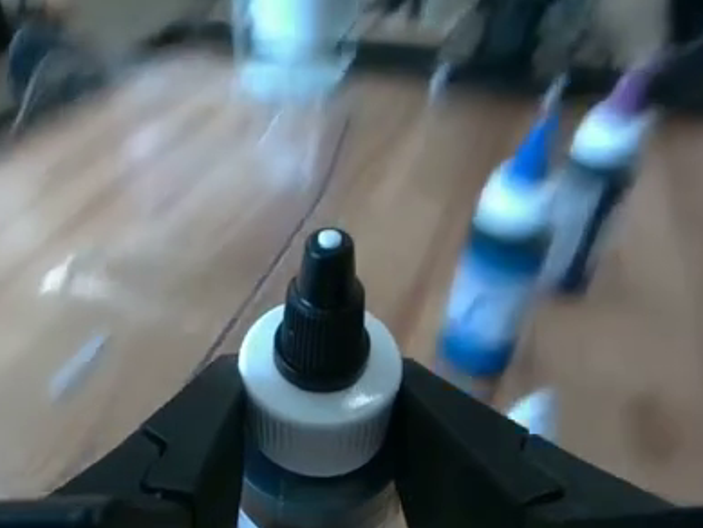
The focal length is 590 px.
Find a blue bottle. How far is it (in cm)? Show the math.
Position in the image: (505, 254)
Edge pixels: (470, 234), (545, 254)
Span in pixels = √((545 - 470)² + (254 - 234)²) = 78 px
Real span ≈ 3.1 cm
Depth = focal length · real span / span in pixels = 590 · 3.1 / 78 = 23.4 cm
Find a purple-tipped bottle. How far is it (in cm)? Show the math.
Position in the image: (600, 170)
Edge pixels: (555, 290), (636, 70)
Span in pixels = √((636 - 555)² + (290 - 70)²) = 234 px
Real span ≈ 11.7 cm
Depth = focal length · real span / span in pixels = 590 · 11.7 / 234 = 29.5 cm
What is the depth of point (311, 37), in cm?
55.1
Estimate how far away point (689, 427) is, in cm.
25.4
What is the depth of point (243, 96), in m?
0.567
